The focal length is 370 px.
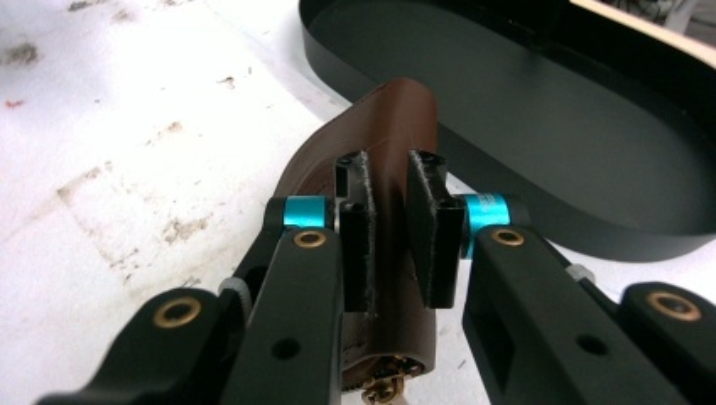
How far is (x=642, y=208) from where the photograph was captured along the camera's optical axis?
19.4 cm

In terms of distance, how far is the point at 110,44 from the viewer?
0.893ft

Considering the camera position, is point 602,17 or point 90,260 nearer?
point 90,260

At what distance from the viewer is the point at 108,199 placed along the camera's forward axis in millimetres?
197

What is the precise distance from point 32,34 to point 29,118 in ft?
0.324

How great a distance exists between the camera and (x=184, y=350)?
0.168 ft

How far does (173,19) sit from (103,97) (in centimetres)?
9.3

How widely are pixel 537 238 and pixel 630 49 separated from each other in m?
0.242

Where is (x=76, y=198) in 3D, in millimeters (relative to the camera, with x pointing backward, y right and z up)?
(-197, -152, 2)

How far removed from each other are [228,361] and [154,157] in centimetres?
18.8

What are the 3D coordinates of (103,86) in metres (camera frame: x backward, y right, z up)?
(-0.247, -0.172, 0.078)

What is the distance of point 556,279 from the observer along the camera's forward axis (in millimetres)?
63

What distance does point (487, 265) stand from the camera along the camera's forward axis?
0.232 feet

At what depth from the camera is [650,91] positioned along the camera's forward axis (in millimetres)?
240

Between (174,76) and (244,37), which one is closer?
(174,76)

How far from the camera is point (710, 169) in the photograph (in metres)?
0.208

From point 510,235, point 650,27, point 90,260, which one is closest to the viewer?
point 510,235

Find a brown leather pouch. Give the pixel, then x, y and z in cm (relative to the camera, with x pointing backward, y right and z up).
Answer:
(384,137), at (-13.3, 1.0, 2.3)
